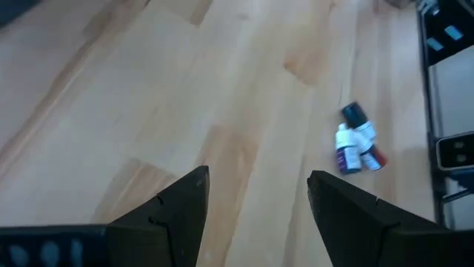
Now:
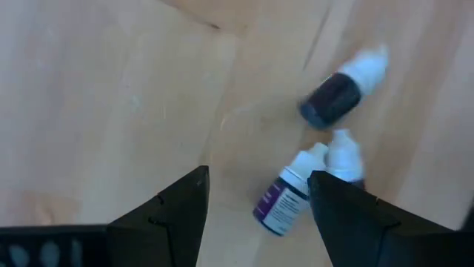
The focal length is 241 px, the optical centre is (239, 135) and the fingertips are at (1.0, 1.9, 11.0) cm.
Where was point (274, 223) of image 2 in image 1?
[352, 165]
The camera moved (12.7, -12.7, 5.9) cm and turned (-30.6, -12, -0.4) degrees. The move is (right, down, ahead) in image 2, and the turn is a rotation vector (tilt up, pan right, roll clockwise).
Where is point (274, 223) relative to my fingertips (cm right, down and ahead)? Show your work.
Match in image 1: (352, 165)
Lens distortion: small
Without the rotation = (352, 165) rotated by (30.6, 12, 0.4) degrees = (437, 25)
Disparity in y = 25 - 223 = -198 px
Pixels from centre = 25 - 135 = -110 px
Depth = (focal length · move down - pixels from centre · move ahead) / disparity = (241 · (-12.7) - (-110) · 5.9) / (-198) = (-3060.7 - (-649)) / (-198) = -2411.7 / (-198) = 12.2 cm
Right of the camera = (x - centre x) · depth / focal length = (274 - 239) · 12.2 / 241 = 1.8 cm
Down from the camera = (y - centre y) · depth / focal length = (223 - 135) · 12.2 / 241 = 4.5 cm
From the fingertips = (right, down, depth) - fingertips = (1.8, 4.5, 12.2) - (1.0, 1.9, 11.0) = (0.8, 2.6, 1.2) cm
Between the fingers? no
